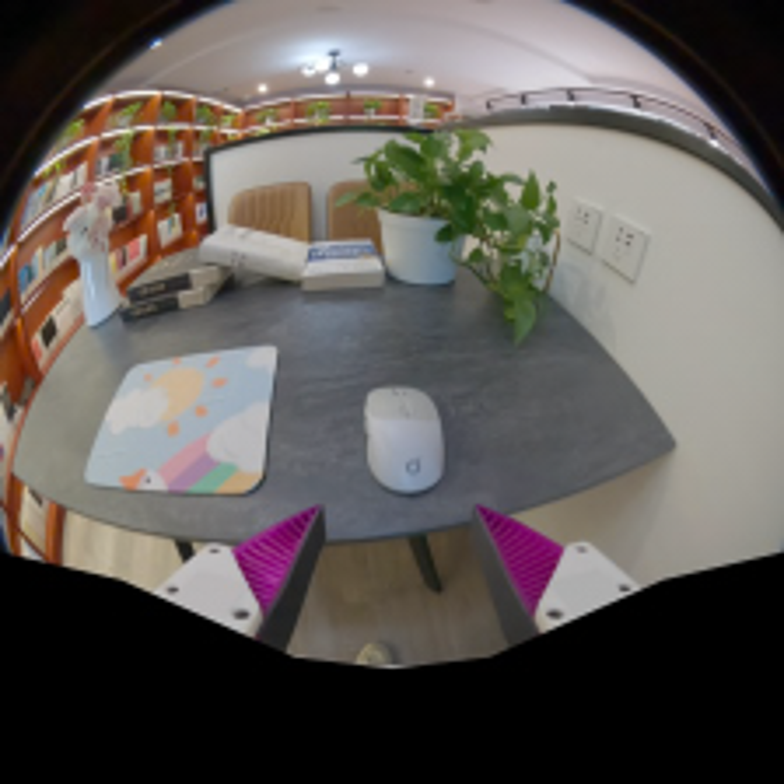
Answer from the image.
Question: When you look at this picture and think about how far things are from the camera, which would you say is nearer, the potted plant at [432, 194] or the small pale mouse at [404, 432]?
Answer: small pale mouse

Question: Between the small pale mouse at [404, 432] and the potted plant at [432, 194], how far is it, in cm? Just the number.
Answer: 34.8

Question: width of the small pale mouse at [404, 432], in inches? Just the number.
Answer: 2.3

